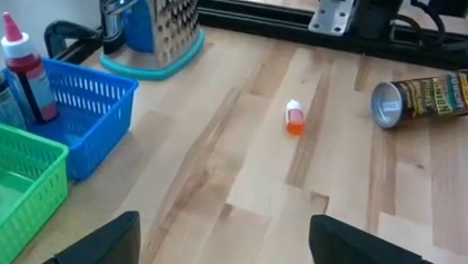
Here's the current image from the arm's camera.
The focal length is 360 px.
Question: Is the tiny orange-capped bottle beyond where the jaws end up after a 0.14 m advance along their pointing direction? Reply YES or NO.
Answer: YES.

Question: left or right of the gripper, the tiny orange-capped bottle?
Answer: Right.

